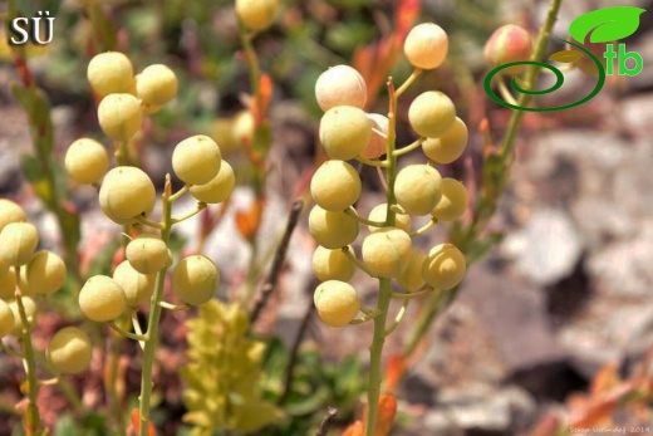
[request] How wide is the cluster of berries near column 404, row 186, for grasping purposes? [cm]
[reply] 1.8 cm.
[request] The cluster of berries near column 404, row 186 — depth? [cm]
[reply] 18.0 cm.
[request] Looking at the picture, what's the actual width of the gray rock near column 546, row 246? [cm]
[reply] 1.8 cm.
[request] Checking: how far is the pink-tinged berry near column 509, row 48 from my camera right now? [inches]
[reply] 9.1 in.
